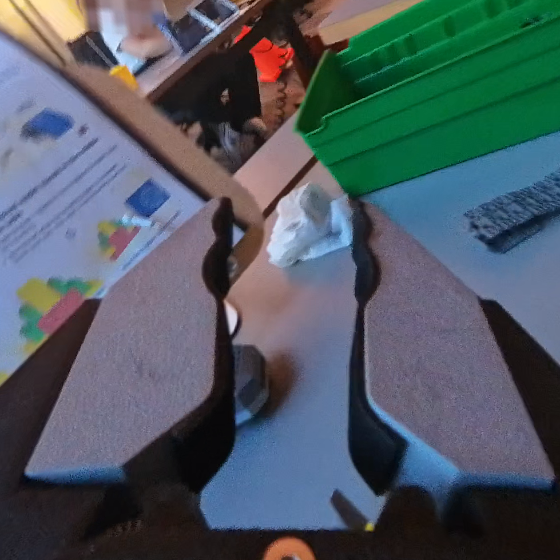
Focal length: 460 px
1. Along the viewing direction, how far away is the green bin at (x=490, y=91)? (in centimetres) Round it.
37 cm.
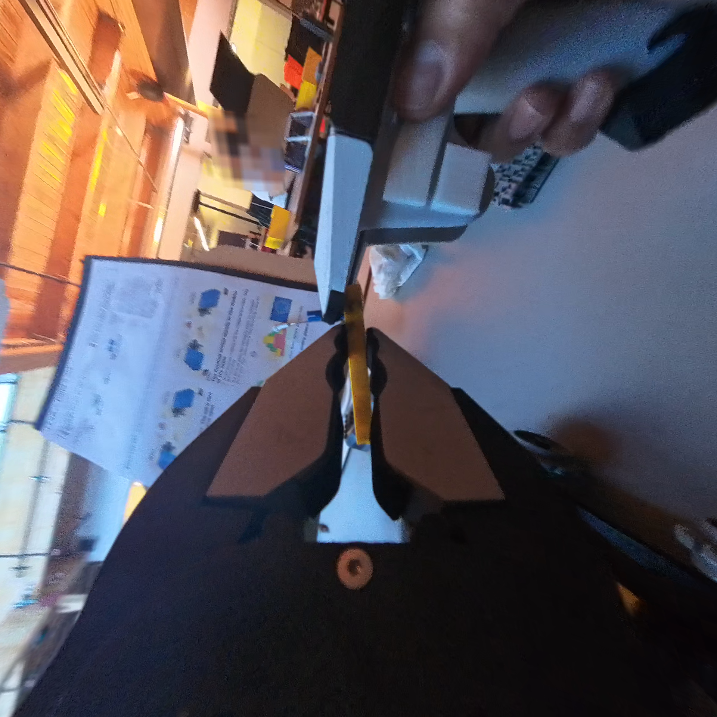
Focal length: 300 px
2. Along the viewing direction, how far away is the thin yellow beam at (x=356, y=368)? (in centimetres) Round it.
13 cm.
